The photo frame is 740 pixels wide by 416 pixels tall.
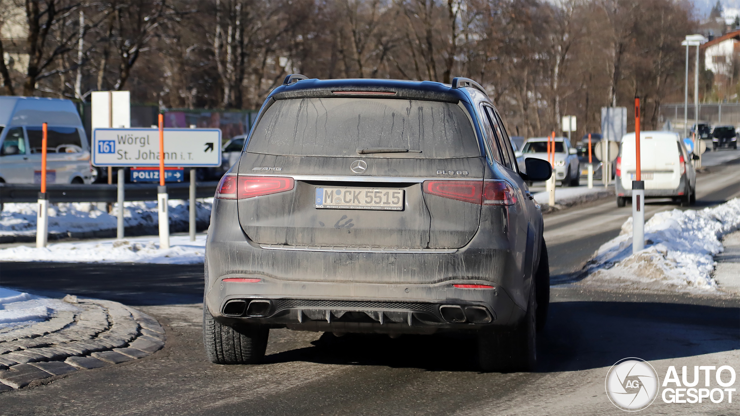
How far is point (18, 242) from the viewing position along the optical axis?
49.9ft

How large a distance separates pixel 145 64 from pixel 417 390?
158 feet

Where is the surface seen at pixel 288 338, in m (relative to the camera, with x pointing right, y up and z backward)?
(-0.60, -0.97, -6.46)

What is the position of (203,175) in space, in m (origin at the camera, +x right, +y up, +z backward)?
(-6.14, 1.21, -32.16)

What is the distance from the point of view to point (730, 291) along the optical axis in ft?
28.8

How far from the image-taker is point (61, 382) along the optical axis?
198 inches

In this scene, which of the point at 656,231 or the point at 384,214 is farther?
the point at 656,231

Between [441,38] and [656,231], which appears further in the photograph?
[441,38]

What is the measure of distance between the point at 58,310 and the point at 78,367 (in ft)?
5.97

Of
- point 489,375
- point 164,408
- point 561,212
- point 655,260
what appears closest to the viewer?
point 164,408

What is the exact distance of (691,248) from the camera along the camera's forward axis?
11109mm

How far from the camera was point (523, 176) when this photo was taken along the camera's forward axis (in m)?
6.54

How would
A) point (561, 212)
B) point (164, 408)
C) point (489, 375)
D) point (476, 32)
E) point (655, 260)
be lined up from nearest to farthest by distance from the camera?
point (164, 408)
point (489, 375)
point (655, 260)
point (561, 212)
point (476, 32)

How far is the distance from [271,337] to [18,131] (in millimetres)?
16697

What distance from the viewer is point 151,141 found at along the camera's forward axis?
13984 mm

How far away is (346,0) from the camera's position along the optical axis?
51.8 meters

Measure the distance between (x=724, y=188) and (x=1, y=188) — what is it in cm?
2379

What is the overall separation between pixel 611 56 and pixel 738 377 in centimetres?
6331

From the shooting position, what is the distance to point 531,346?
5.26m

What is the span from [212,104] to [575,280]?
49785 millimetres

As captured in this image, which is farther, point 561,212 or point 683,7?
point 683,7

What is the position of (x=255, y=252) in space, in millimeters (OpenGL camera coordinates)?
(-633, -243, -4812)

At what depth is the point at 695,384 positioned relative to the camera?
5055 mm
